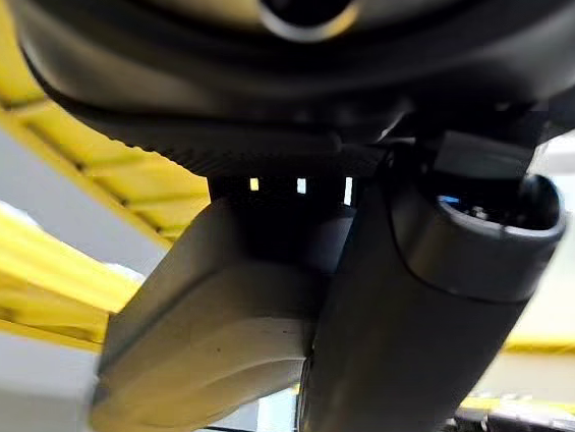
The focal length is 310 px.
i need the depth for the surface at (517, 173)
Reply in plain English.
About 53 mm from the camera.

i need the depth for the surface at (334, 394)
Reply in plain English.
About 79 mm from the camera.

i need the depth for the surface at (472, 360)
Reply in plain English.
About 63 mm from the camera.

i need the depth for the surface at (188, 31)
Reply in plain English.
About 47 mm from the camera.

i need the depth for the surface at (197, 322)
Reply in plain English.
About 99 mm from the camera.

i need the depth for the surface at (196, 269)
Reply in plain English.
About 96 mm from the camera.

Find the distance between the surface at (181, 412) and the camera. Reply in plain English.
Approximately 135 mm.

